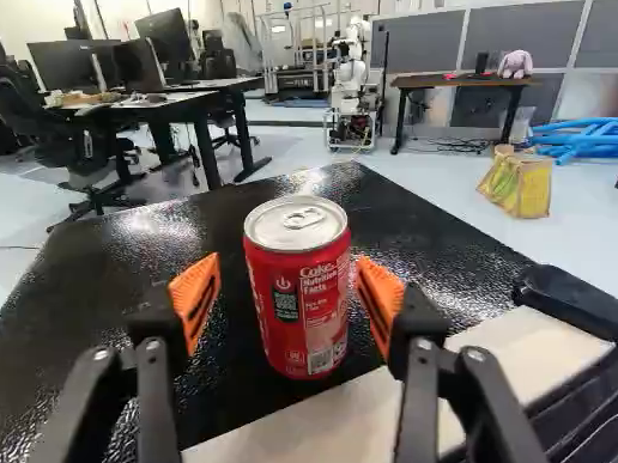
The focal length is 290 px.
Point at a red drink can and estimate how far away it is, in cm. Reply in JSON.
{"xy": [301, 304], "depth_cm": 14.5}
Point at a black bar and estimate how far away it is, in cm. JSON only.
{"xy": [580, 304], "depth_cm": 19.4}
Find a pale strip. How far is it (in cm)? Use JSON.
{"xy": [310, 443], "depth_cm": 15.2}
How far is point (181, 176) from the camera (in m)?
2.81
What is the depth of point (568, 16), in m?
2.26
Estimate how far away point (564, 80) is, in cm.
245.5
